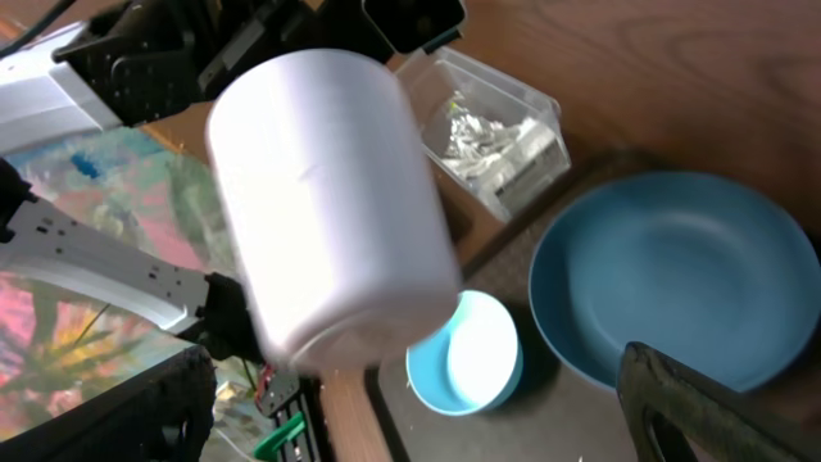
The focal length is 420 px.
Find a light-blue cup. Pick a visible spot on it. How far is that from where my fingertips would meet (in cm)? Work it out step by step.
Where the fingertips would meet: at (405, 382), depth ≈ 9.5 cm
Light-blue cup: at (463, 365), depth ≈ 44.0 cm
Ahead = object depth − fingertip depth = 44.0 − 9.5 = 34.5 cm
Right of the fingertips ≈ 6.1 cm
Down from the fingertips ≈ 10.9 cm
Straight-line distance = √(ahead² + right² + down²) = √(34.5² + 6.1² + 10.9²) = 36.7 cm
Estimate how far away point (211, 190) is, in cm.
102.3
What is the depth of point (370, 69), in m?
0.157
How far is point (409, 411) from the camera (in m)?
0.450
